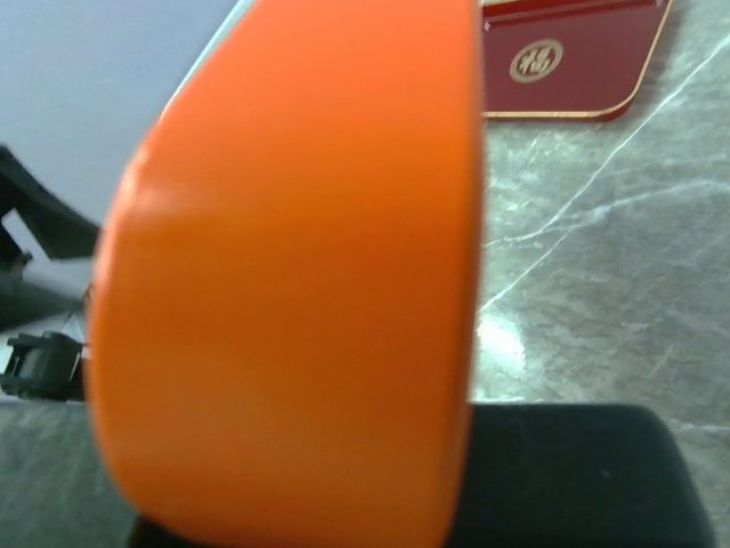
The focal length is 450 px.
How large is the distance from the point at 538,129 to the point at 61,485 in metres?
0.483

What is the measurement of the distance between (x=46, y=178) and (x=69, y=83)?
166 millimetres

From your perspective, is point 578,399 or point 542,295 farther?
point 542,295

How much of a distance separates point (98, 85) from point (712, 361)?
930 millimetres

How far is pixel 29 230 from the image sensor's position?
355 mm

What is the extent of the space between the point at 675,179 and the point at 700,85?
0.307ft

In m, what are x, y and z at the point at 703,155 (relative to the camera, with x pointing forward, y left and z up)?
(0.351, -0.261, 0.092)

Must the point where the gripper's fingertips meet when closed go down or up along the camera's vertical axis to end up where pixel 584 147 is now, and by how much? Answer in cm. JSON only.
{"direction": "up", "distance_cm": 13.3}

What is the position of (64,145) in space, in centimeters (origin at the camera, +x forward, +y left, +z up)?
(76.8, 53.6, 21.8)

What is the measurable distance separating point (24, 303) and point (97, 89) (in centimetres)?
61.7

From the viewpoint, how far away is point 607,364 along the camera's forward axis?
12.90 inches

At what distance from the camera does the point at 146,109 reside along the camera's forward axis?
82.8 centimetres

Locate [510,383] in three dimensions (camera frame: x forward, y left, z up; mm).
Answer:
(361, -110, -90)

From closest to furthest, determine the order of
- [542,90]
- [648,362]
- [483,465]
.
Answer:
[483,465] < [648,362] < [542,90]

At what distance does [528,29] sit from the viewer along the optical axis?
19.99 inches

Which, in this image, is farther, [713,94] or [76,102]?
[76,102]

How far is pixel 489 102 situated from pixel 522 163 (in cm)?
9.8

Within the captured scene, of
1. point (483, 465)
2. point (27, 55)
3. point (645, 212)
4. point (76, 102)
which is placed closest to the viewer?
point (483, 465)

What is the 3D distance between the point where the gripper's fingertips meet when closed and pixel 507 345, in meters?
0.258

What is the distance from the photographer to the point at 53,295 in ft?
1.043

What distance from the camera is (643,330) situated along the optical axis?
32.4 cm

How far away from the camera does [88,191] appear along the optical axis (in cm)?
81.4

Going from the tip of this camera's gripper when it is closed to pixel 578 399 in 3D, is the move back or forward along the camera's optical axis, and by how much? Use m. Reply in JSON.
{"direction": "forward", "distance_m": 0.180}

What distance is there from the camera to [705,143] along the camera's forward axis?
0.354m

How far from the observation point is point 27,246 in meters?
0.376

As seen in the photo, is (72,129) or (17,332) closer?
(17,332)

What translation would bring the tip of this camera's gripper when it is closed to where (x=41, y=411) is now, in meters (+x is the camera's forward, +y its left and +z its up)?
(-0.115, 0.020, 0.008)
